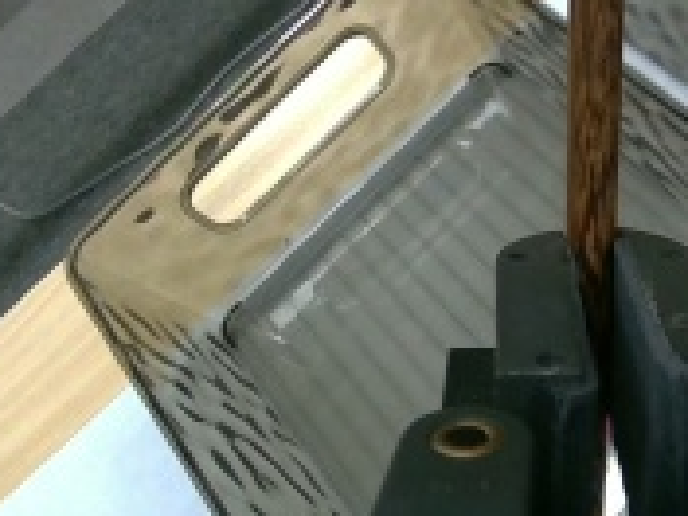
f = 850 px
Query: Is the distance from the camera to the chopstick @ (592, 68) smaller than the distance from the camera to the point at (338, 306)? Reply YES or NO.
Result: YES
Query: What's the distance to the point at (84, 60) from the camera position, in cm? Just the number.
Result: 160.7
Query: The point at (338, 330) or the point at (428, 474), farther from camera?
Result: point at (338, 330)
Query: Is the point at (545, 9) farther from the camera than the point at (87, 443)? Reply YES or NO.
Result: NO
